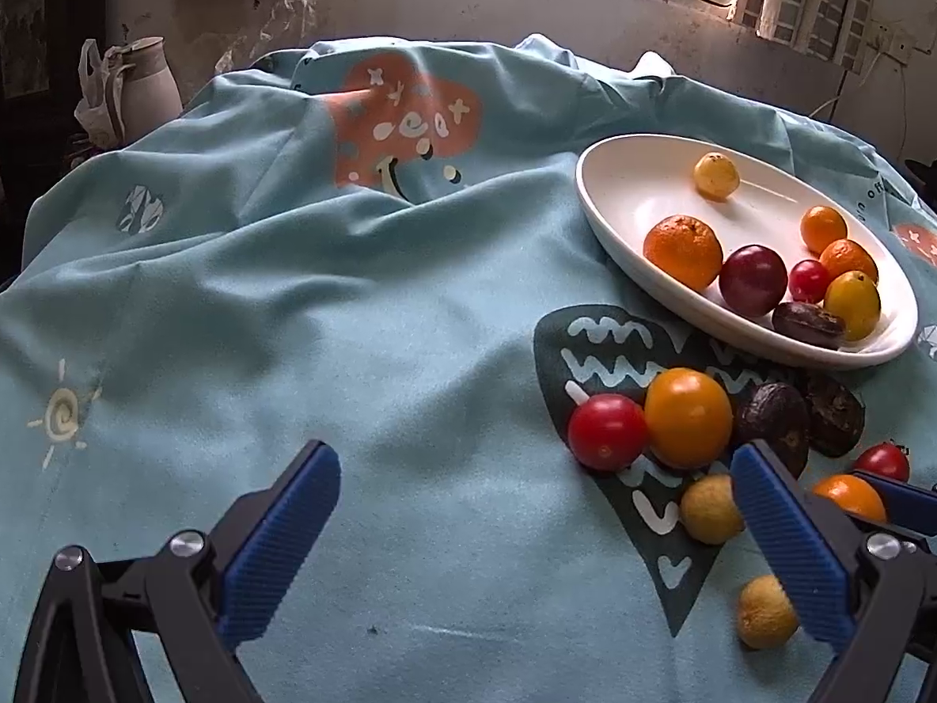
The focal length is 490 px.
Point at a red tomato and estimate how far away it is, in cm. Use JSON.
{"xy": [605, 429], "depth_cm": 17.0}
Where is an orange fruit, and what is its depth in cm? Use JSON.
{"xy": [684, 246], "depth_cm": 24.3}
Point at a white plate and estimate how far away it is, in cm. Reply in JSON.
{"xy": [632, 179], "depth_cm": 34.7}
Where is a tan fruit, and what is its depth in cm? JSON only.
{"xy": [764, 611], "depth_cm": 12.6}
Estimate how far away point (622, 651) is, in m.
0.127
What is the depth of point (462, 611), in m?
0.130
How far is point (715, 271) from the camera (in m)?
0.249
